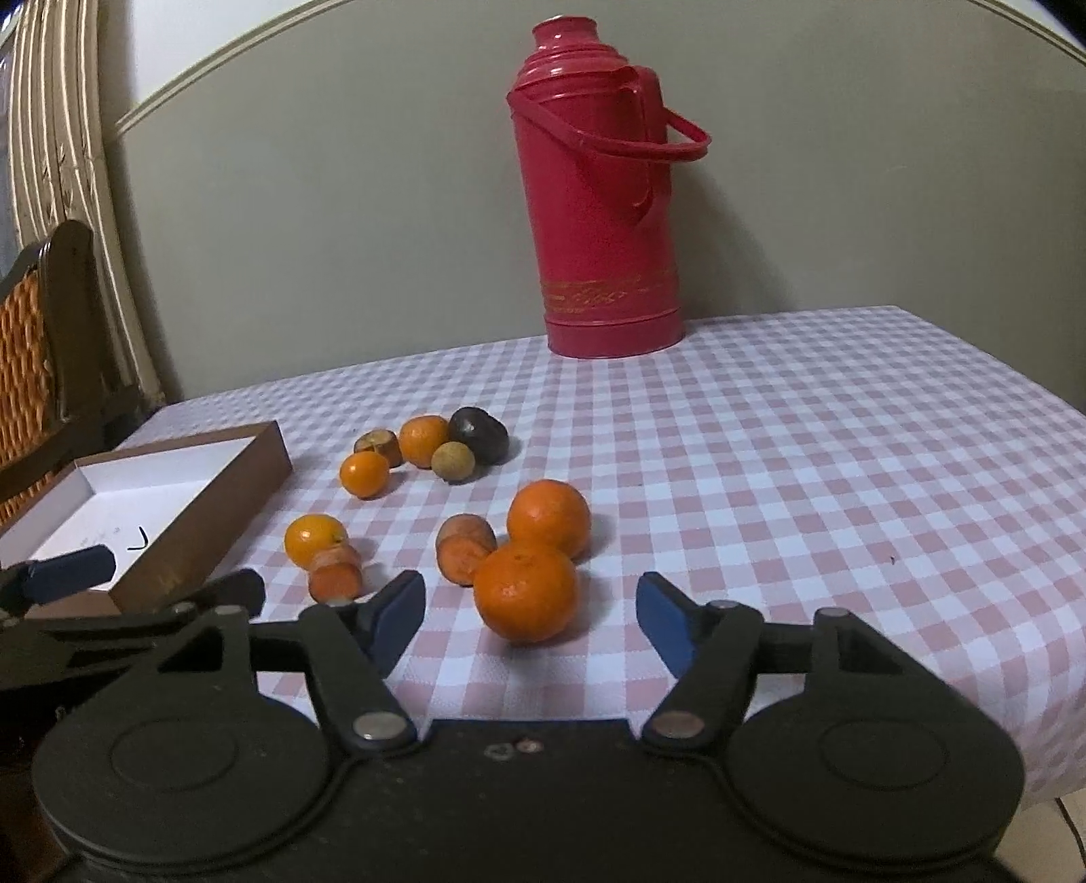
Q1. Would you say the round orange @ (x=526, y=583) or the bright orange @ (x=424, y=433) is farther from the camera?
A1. bright orange

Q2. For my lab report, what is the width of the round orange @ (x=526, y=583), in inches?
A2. 1.5

